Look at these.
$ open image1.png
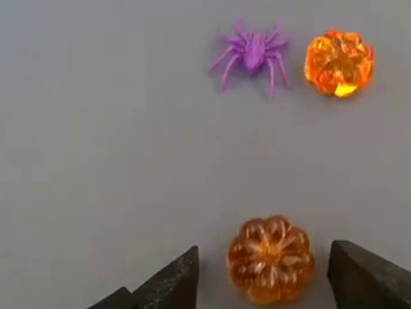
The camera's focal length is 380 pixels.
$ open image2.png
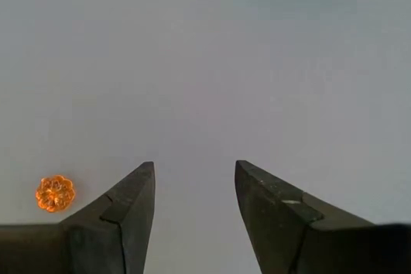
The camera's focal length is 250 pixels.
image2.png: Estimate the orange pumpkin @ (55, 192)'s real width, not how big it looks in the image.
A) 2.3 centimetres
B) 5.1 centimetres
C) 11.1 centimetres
A
